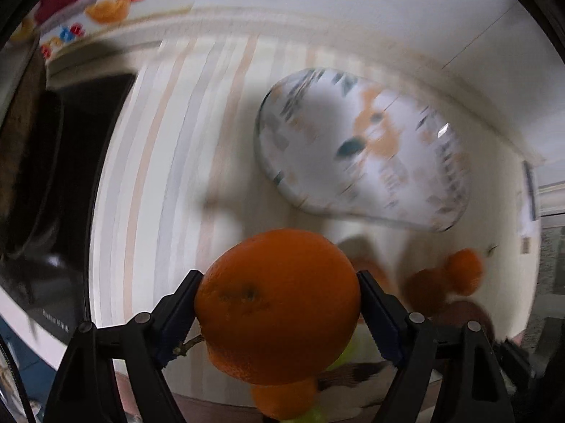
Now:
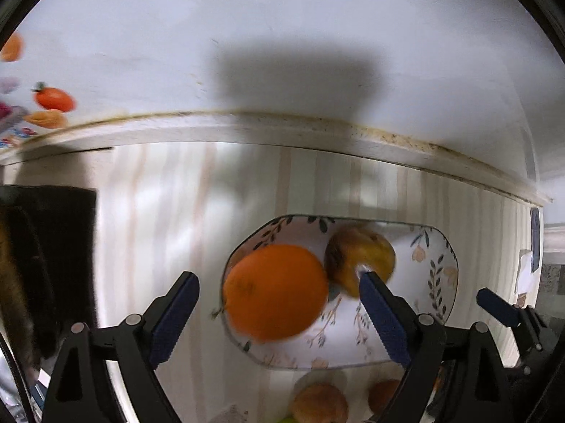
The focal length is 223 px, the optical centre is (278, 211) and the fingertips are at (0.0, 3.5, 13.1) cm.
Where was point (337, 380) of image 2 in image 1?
[373, 243]
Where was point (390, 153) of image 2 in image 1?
[391, 62]
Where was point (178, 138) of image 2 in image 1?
[227, 30]
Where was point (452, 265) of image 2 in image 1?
[461, 152]
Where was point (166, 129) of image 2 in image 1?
[219, 21]
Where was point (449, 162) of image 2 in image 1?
[440, 78]
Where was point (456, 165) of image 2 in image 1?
[446, 82]
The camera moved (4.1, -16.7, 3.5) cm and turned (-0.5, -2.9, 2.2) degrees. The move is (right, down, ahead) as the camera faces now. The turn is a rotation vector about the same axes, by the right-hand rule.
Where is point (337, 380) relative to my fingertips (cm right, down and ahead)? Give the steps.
Match in image 1: (373, 243)
Lens distortion: too large to triangulate
Estimated depth ≈ 20.6 cm
Right of the camera ≈ 7.2 cm
Down from the camera ≈ 20.8 cm
From the fingertips = (right, down, depth) - fingertips = (7.2, 20.8, 20.6) - (0.0, 3.5, 13.1) = (7.2, 17.3, 7.5) cm
Between the fingers? no
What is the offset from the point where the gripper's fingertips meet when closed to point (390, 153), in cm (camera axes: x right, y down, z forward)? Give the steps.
Match in image 1: (391, 62)
Lens distortion: too large to triangulate
Estimated depth ≈ 22.0 cm
Right of the camera ≈ 12.4 cm
Down from the camera ≈ -6.5 cm
From the fingertips = (right, down, depth) - fingertips = (12.4, -6.5, 22.0) - (0.0, 3.5, 13.1) = (12.4, -10.0, 8.9) cm
Between the fingers? no
